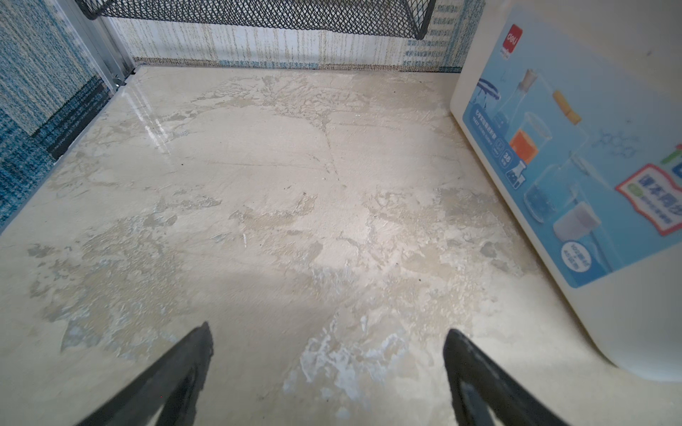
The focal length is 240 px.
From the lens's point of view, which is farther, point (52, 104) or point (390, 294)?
point (52, 104)

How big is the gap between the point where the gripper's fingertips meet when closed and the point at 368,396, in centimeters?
7.0

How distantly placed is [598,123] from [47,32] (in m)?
0.531

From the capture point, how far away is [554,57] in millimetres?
159

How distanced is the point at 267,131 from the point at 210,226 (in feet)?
0.397

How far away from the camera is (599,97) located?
13.6cm

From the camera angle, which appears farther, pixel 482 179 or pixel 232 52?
pixel 232 52

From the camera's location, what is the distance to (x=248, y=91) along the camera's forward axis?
0.310 metres

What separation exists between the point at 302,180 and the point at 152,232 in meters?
0.128

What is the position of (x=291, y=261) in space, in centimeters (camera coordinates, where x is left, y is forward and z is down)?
(2.7, 18.0, 3.9)

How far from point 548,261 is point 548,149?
0.250ft

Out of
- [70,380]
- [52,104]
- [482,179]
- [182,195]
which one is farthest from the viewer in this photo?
[52,104]

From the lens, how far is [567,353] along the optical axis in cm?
15.3

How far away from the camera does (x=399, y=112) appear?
0.297 m

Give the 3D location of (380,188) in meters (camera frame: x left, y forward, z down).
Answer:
(-0.049, 0.224, -0.015)

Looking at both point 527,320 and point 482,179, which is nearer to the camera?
point 527,320

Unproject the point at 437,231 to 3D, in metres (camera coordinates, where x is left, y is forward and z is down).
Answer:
(-0.092, 0.199, 0.020)

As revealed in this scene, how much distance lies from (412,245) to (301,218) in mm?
93

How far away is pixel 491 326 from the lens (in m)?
0.159

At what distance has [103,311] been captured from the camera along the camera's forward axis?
155mm

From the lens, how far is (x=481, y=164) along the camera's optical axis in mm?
248

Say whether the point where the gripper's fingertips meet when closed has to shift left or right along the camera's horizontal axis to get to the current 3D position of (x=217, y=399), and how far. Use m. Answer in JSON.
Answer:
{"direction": "left", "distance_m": 0.060}

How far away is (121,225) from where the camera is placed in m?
0.191

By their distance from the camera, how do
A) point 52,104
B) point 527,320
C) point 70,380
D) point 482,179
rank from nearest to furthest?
point 70,380 → point 527,320 → point 482,179 → point 52,104

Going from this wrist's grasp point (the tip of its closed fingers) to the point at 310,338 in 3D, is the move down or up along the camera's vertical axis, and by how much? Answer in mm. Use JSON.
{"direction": "down", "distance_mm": 28}

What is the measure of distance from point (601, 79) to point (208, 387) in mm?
275

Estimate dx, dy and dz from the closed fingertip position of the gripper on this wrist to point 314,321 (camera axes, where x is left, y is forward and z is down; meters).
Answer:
(0.008, 0.063, 0.020)
